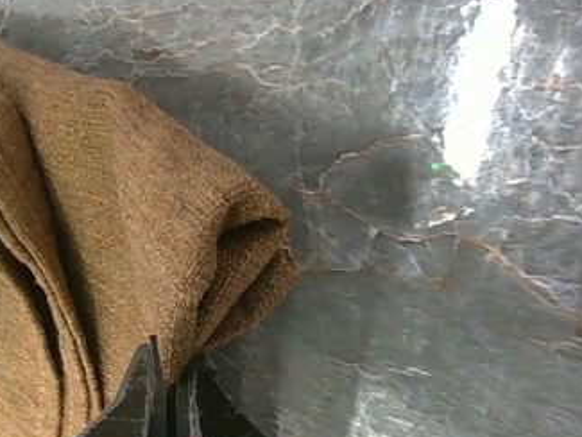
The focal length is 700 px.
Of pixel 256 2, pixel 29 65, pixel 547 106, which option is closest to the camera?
pixel 547 106

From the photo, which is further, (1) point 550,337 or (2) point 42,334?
(2) point 42,334

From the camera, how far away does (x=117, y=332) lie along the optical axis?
177 millimetres

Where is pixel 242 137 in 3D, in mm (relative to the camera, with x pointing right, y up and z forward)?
(-11, 18, 155)

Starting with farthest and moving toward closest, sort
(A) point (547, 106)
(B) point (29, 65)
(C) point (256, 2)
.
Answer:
(B) point (29, 65)
(C) point (256, 2)
(A) point (547, 106)

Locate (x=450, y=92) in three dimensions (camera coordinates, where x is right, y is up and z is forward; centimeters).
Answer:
(2.7, 2.1, 12.7)

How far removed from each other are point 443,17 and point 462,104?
0.049ft

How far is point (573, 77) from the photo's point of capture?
0.116 m

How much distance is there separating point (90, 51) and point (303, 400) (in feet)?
0.331

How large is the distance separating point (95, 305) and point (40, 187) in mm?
34

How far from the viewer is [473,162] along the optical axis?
12.8 centimetres

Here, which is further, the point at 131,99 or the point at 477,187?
the point at 131,99

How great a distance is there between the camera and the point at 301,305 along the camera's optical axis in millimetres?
155

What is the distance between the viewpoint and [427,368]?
14.2 centimetres

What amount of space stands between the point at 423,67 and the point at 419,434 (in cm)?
7.2

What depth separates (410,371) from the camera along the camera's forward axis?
144 mm

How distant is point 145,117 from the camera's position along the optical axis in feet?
0.488

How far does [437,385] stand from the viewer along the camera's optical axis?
141 mm

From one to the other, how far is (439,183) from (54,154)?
0.096m

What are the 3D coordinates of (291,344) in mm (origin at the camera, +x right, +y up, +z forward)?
(0, -29, 159)

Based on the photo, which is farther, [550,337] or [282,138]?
[282,138]

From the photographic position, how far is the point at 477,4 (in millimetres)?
122

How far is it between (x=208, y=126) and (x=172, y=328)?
0.054 metres
